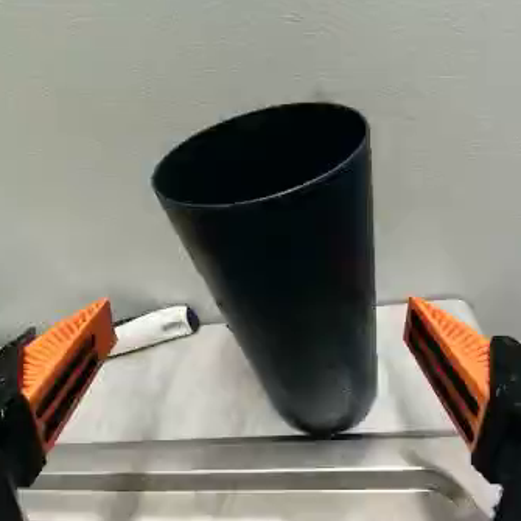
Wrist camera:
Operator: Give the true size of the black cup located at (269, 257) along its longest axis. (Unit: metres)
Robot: 0.151 metres.
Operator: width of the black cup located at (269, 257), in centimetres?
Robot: 7.3 centimetres.
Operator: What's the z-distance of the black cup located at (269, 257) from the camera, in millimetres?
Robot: 132 millimetres.
